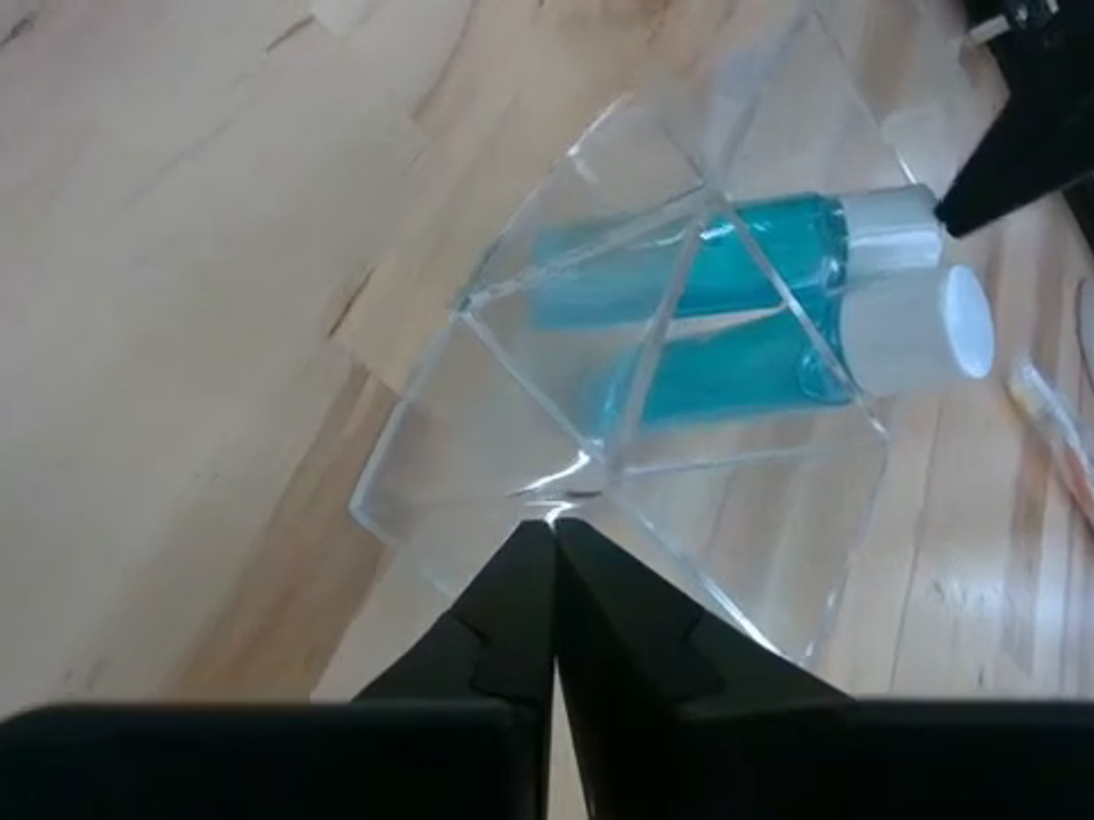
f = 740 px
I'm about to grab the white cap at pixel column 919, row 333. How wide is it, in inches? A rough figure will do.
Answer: ~1 in
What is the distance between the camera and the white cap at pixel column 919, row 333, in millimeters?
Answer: ~138 mm
